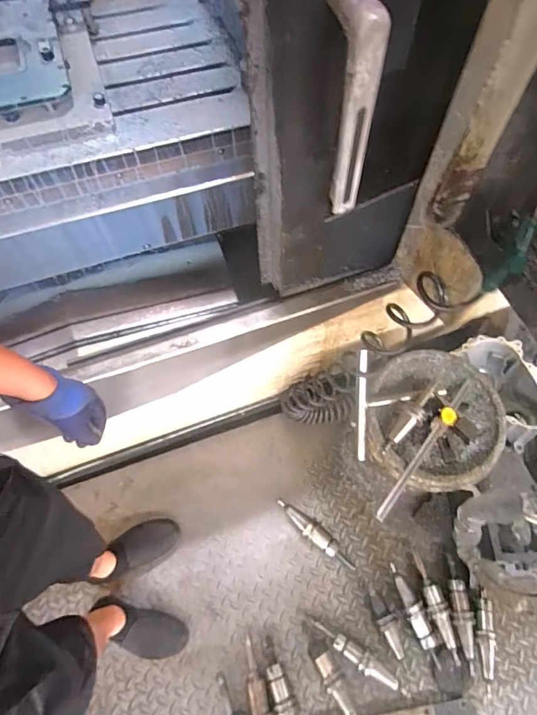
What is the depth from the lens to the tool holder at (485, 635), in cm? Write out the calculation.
Edges: (483, 588), (490, 695)
Actual size parallel to the image plane ≈ 25.8 cm
Size in pixels = √((490 - 483)² + (695 - 588)²) = 107 px
Focal length ≈ 440 px
Distance = focal length · actual size / size in pixels = 440 · 25.8 / 107 = 106.1 cm
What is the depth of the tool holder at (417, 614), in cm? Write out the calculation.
Edges: (391, 562), (436, 665)
Actual size parallel to the image plane ≈ 27.5 cm
Size in pixels = √((436 - 391)² + (665 - 562)²) = 112 px
Distance = focal length · actual size / size in pixels = 440 · 27.5 / 112 = 108.0 cm
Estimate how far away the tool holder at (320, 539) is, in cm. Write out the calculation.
Edges: (277, 503), (354, 570)
Actual size parallel to the image plane ≈ 26.9 cm
Size in pixels = √((354 - 277)² + (570 - 503)²) = 102 px
Distance = focal length · actual size / size in pixels = 440 · 26.9 / 102 = 116.0 cm
